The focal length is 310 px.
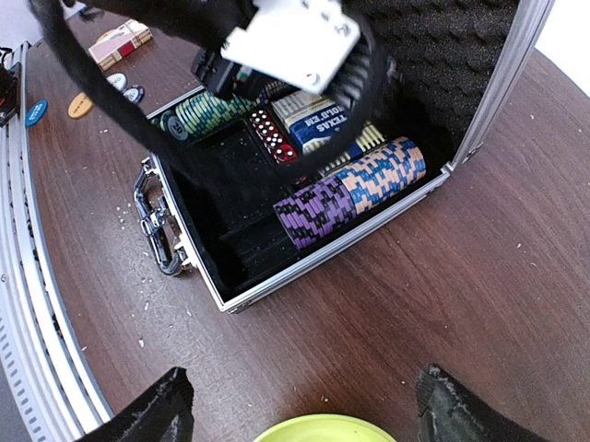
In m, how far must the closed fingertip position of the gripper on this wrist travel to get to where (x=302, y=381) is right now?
0.140

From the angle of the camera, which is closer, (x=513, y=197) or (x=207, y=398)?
(x=207, y=398)

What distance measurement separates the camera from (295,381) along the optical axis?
0.215 meters

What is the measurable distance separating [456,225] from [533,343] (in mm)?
132

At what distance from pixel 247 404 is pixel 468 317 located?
18.9 centimetres

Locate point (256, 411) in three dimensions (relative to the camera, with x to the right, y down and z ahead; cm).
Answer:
(-3.3, 14.7, 20.8)

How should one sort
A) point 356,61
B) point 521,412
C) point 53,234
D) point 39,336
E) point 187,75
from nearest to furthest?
point 356,61, point 521,412, point 39,336, point 53,234, point 187,75

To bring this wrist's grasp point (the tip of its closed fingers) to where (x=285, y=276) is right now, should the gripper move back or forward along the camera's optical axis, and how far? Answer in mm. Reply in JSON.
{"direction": "forward", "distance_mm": 119}

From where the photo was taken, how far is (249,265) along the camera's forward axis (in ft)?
0.796

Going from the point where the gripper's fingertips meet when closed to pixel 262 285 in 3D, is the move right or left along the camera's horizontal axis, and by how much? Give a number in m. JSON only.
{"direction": "left", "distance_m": 0.027}

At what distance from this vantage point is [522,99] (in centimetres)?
29.7

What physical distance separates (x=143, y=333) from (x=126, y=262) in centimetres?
6.7

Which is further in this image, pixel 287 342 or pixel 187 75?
pixel 187 75

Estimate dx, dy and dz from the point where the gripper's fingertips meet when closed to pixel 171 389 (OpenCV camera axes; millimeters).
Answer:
(-39, -5, -15)

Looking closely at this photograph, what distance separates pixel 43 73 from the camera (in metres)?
0.390

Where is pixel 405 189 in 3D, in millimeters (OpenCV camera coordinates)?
(82, -23, 233)

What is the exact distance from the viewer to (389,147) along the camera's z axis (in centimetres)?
23.1

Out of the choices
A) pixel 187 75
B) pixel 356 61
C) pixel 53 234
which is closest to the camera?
pixel 356 61

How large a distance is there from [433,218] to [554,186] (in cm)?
16.1

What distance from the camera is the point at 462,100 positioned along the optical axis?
0.182 m

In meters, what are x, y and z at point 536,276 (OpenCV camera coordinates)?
(0.216, 0.053, 0.226)

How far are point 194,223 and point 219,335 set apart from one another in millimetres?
90

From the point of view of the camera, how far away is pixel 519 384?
195 millimetres

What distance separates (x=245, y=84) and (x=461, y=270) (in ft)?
0.712

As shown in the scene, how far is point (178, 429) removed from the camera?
3.07 inches

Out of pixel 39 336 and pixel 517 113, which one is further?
pixel 517 113

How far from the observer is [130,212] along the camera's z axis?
27.4 centimetres
